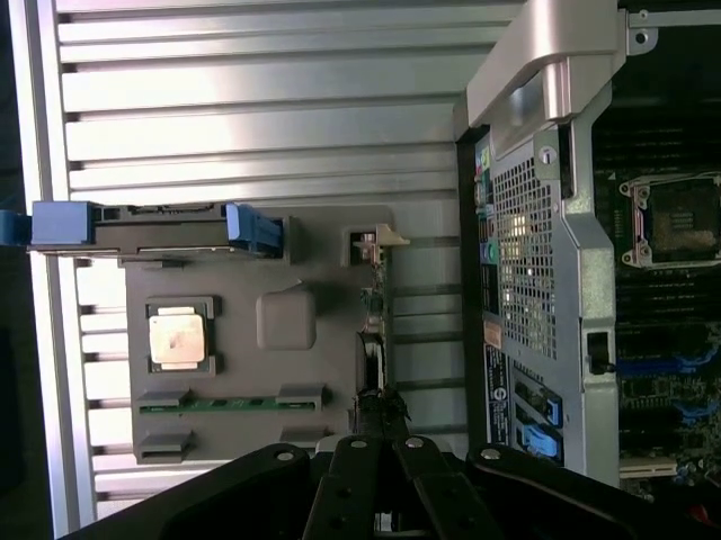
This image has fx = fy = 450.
Input: What's the depth to the point at (x=169, y=416) in centimetres? Digits only.
Output: 36.3
Input: What's the distance from my viewpoint to the point at (x=653, y=38) in centimetres? Digits only.
Output: 20.1
Input: If I'm looking through this camera, how far away is the point at (x=201, y=451) in centimetres? Digits only.
Output: 36.6
Input: So which is further, the point at (x=509, y=263) or the point at (x=265, y=396)?
Output: point at (x=265, y=396)
Input: Please tell me the depth of the point at (x=256, y=66) as seen from the camera. Report lengths in centimetres. Digits only.
Output: 36.1
Input: From the camera, how far is the point at (x=135, y=160) in centimetres? Digits only.
Output: 36.4
